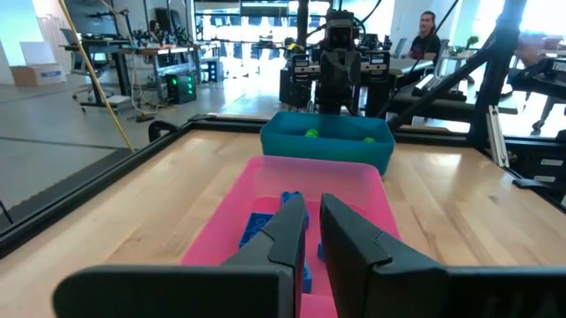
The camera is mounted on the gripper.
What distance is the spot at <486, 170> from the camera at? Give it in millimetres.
577 mm from the camera.

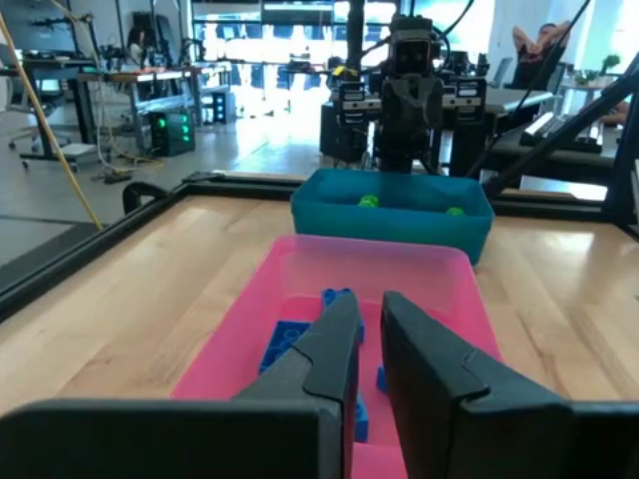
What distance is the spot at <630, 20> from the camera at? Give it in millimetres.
4009 mm from the camera.

